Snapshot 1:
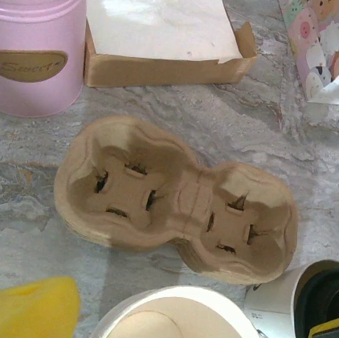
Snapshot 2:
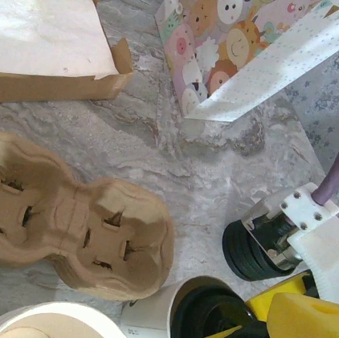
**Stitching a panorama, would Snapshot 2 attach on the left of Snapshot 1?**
No

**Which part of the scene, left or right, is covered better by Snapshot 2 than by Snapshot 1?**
Right

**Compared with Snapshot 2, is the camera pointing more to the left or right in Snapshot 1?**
Left

